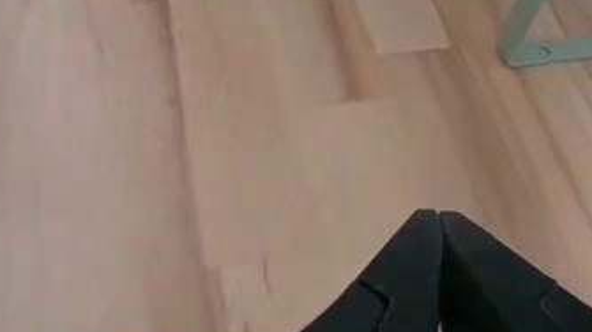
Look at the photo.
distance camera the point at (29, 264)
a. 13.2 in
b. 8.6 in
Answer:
b
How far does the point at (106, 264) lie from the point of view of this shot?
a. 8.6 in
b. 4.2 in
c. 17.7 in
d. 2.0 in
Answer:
a
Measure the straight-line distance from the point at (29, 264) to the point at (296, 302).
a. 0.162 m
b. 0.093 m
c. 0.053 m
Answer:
b
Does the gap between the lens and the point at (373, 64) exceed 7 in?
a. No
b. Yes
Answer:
b
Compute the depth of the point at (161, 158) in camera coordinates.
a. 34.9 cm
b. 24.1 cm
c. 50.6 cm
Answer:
b
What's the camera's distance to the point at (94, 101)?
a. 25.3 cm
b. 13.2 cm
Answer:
a
